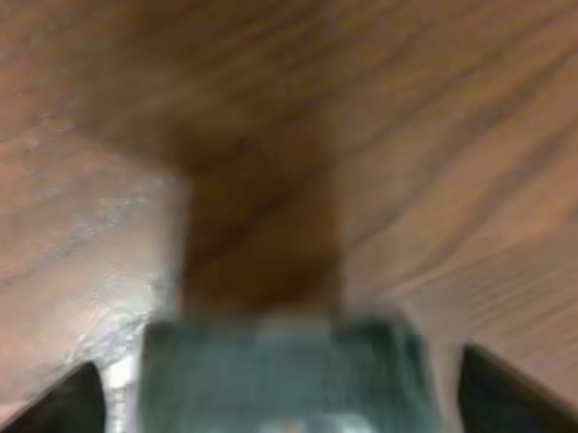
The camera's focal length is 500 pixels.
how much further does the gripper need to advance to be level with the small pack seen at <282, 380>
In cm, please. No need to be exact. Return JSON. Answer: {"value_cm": 4}
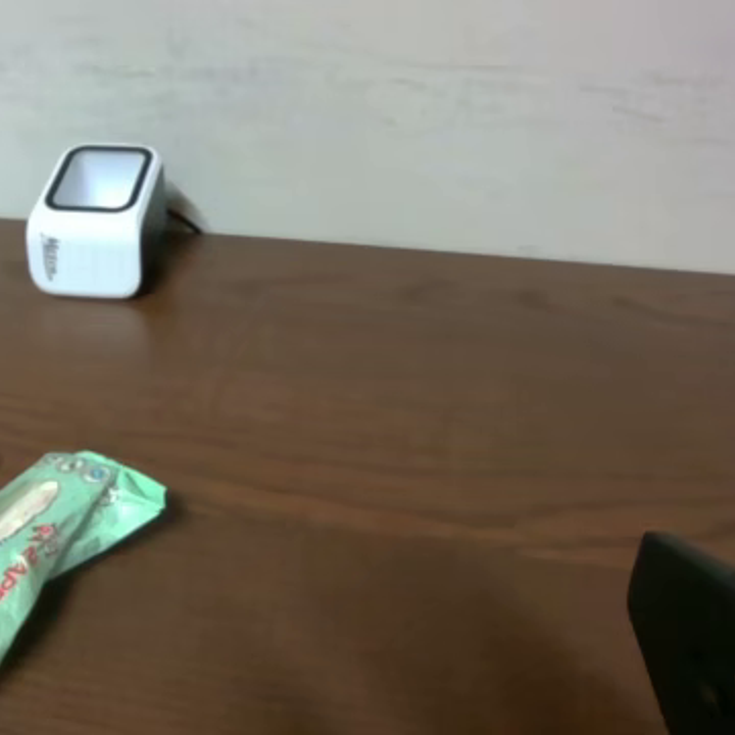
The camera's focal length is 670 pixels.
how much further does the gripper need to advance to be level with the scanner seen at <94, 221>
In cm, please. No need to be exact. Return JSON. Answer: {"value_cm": 40}
